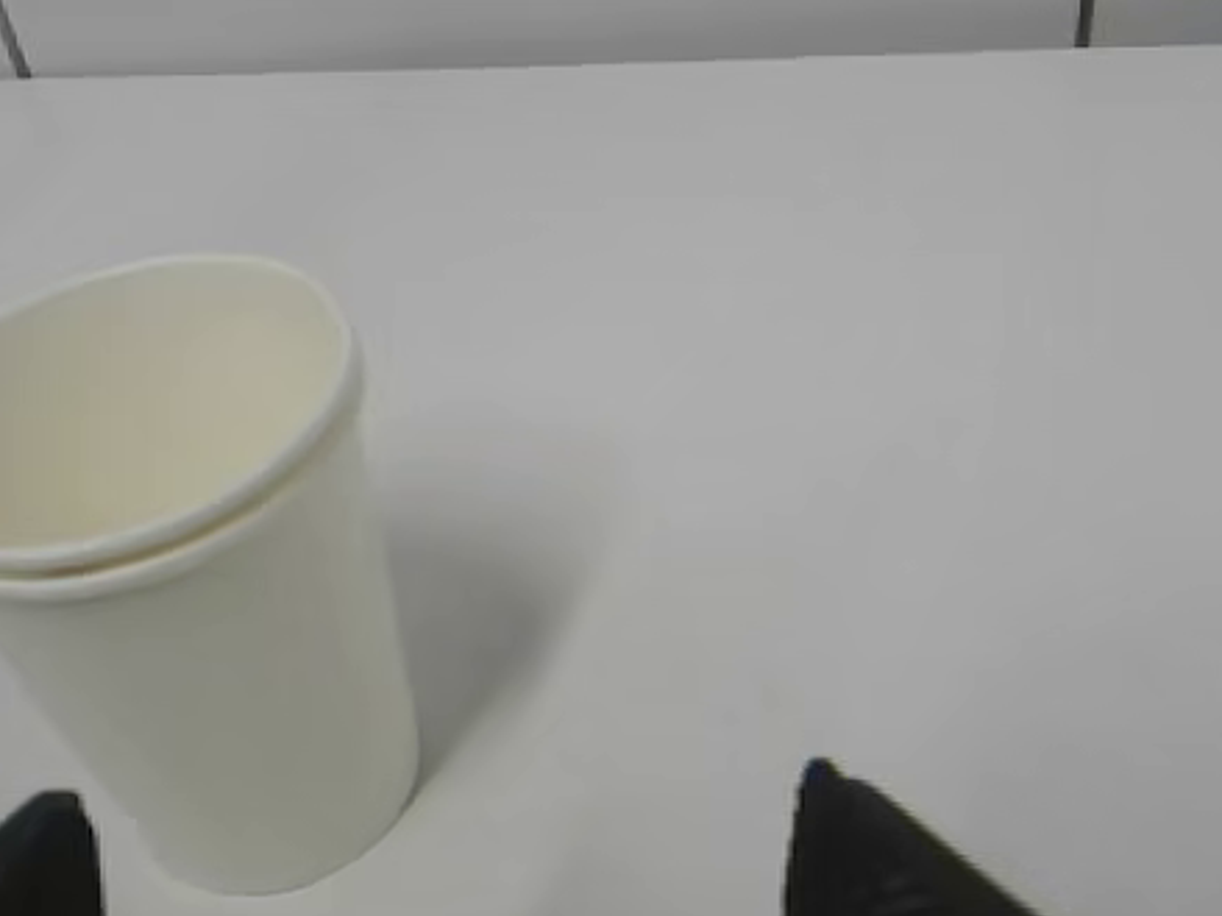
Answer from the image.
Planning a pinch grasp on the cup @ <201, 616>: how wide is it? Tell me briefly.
The span of the cup @ <201, 616> from edge to edge is 6.4 centimeters.
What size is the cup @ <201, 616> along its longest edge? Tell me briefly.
End to end, the cup @ <201, 616> spans about 10.6 centimeters.
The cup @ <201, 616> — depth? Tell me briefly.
The cup @ <201, 616> is at a depth of 19.0 centimeters.
